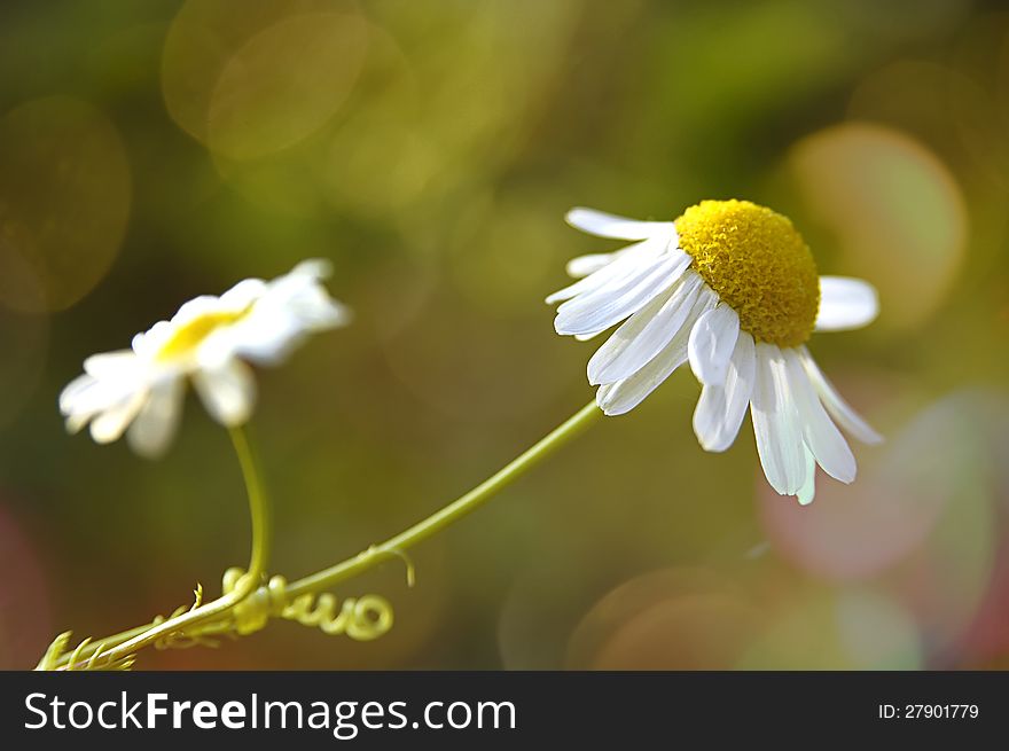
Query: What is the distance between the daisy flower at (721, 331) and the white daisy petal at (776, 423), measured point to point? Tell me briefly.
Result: Somewhere around 0.5 centimeters.
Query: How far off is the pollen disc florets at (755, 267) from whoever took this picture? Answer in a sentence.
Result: The pollen disc florets at (755, 267) sit about 7.0 centimeters away.
